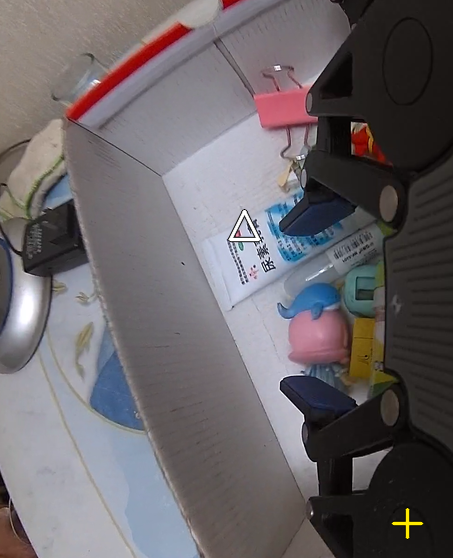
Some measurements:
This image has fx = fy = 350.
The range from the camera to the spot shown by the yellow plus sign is 4.6 cm.
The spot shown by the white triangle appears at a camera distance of 22.5 cm.
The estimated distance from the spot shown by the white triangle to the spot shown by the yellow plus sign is 19.7 cm.
